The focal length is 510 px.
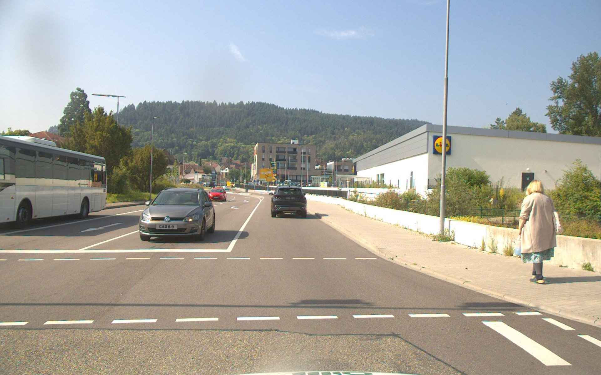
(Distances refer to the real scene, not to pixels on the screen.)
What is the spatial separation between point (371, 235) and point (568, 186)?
21495 millimetres

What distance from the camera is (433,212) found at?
19.4 m

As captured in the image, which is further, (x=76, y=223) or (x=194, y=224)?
(x=76, y=223)

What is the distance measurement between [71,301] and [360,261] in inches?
227

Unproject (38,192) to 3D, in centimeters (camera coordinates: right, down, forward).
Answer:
(-982, 30, 1859)

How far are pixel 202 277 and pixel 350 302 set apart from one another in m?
2.90

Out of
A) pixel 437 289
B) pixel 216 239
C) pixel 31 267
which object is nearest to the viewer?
pixel 437 289

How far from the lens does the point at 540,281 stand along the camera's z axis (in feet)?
27.0

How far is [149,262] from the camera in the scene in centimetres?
1017

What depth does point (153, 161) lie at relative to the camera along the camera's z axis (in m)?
59.3

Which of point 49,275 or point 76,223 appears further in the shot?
point 76,223

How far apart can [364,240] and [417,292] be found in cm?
716

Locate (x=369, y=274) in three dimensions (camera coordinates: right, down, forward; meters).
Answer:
(1.15, 1.54, 9.05)

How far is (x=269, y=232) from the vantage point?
1745cm

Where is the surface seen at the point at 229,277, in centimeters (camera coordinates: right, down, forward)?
(-129, 151, 861)

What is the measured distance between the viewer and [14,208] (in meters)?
16.8

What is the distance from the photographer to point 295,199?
2570cm

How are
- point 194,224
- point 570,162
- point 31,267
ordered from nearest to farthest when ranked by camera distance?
1. point 31,267
2. point 194,224
3. point 570,162

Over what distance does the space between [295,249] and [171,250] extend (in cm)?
301

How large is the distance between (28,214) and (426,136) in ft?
147

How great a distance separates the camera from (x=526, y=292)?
24.4 ft

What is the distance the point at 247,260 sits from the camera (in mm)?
10626

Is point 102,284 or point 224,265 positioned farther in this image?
point 224,265
